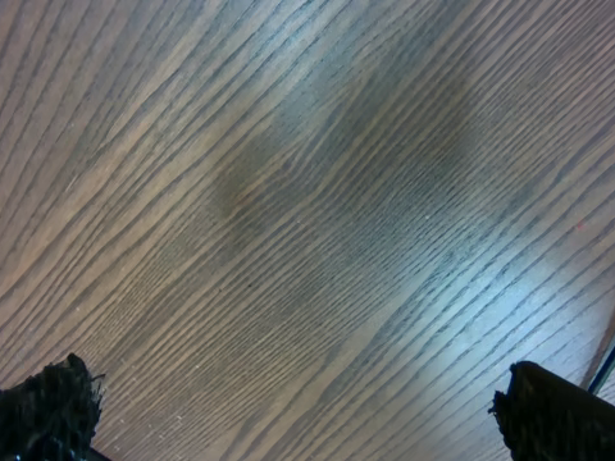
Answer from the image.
Q1. How far is the spot at (578, 136) from me, looking through this camera? Round it.
A1. The depth is 0.19m.

Q2. How far is the spot at (455, 366) from me, looking through this camera? Round it.
A2. The depth is 0.23m.

Q3. How far is the spot at (392, 324) from me, looking through this camera? Round it.
A3. The depth is 0.23m.

